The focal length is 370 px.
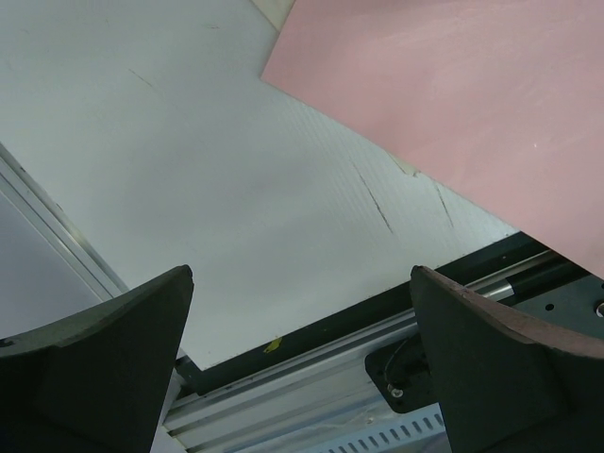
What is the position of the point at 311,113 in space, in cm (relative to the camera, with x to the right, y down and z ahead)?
(0.4, -7.4, 23.1)

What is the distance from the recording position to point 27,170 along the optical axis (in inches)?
10.20

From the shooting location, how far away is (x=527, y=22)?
203mm

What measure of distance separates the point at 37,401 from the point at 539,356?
90 mm

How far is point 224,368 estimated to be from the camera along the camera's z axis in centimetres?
33.7

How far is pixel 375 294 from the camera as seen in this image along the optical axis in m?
0.287

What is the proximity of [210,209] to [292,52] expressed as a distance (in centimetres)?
11.8

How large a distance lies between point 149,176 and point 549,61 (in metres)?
0.259

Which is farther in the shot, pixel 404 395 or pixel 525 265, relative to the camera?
pixel 404 395

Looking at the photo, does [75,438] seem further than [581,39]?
No

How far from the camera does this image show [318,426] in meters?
0.345

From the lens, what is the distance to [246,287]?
29.0cm

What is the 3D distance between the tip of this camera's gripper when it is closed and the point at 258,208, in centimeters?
12.1

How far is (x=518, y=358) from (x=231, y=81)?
212 mm

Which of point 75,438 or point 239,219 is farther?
point 239,219

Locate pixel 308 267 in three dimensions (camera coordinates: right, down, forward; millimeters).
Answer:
(2, 26, 279)

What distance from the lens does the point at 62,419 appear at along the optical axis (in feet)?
0.232

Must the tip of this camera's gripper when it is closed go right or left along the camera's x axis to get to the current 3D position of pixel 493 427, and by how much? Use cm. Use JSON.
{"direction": "right", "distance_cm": 4.5}

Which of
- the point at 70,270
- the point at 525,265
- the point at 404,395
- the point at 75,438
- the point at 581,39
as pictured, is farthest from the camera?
the point at 404,395

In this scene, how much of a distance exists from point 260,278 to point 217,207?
0.065 metres

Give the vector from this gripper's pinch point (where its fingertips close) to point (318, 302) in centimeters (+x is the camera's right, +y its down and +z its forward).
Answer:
(1.2, 3.8, 14.3)

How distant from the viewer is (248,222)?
26.6 cm

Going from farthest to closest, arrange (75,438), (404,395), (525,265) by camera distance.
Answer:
(404,395), (525,265), (75,438)

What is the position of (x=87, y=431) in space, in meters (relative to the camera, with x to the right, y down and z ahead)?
(-0.047, 0.043, 0.079)

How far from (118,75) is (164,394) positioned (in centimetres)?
19.8

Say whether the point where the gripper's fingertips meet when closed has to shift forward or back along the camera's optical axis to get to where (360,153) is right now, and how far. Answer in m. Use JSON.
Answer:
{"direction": "forward", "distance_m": 0.091}

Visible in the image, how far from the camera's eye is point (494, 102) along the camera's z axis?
0.727ft
